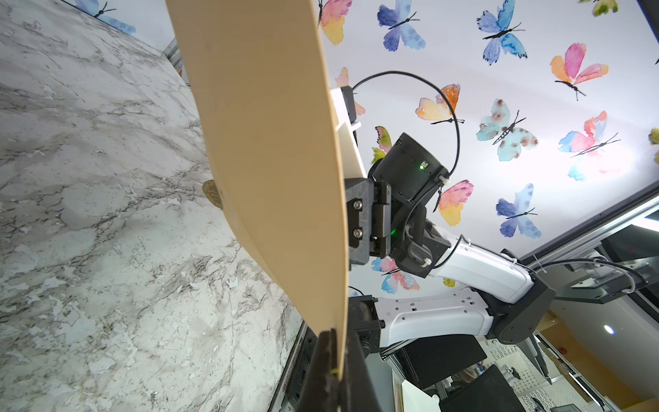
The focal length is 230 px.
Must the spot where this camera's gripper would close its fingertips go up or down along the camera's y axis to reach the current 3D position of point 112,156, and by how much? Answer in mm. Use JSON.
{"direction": "up", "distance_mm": 123}

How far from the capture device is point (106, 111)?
1.184ft

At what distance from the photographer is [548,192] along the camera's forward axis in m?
0.582

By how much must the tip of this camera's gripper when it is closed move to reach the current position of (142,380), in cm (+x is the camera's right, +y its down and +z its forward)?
(-18.7, 10.5, 13.0)

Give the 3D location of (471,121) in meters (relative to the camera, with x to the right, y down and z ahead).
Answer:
(0.349, -0.209, 0.583)

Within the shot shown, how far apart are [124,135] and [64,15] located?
9.39 inches

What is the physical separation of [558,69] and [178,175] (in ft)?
2.720

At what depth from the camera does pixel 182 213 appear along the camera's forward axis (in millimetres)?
377

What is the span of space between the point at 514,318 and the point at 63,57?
77.7 cm

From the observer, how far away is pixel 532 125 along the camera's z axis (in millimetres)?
556

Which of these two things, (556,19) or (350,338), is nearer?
(350,338)

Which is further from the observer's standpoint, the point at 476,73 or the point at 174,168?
the point at 476,73

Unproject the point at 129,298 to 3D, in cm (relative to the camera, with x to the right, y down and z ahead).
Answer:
(-22.3, 9.1, 25.4)

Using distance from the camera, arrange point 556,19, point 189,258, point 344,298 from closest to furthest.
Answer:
point 344,298, point 189,258, point 556,19

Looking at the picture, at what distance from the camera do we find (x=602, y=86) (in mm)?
512

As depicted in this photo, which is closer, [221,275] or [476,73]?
[221,275]

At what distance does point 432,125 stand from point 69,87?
0.699 metres

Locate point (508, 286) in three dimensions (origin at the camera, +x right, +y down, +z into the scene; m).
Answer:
(0.259, 0.105, 0.341)

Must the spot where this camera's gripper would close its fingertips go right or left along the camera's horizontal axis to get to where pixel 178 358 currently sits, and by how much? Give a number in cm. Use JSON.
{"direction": "left", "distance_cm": 17.5}

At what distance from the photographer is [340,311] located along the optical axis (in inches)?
3.36

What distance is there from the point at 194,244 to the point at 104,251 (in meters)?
0.114

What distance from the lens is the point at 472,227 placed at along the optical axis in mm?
643

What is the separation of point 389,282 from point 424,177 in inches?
22.64

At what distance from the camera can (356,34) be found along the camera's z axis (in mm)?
591

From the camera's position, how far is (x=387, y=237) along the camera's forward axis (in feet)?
0.681

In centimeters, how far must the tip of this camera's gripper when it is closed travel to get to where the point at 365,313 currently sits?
33.5

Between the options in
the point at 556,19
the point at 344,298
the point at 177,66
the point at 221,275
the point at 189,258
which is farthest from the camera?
the point at 177,66
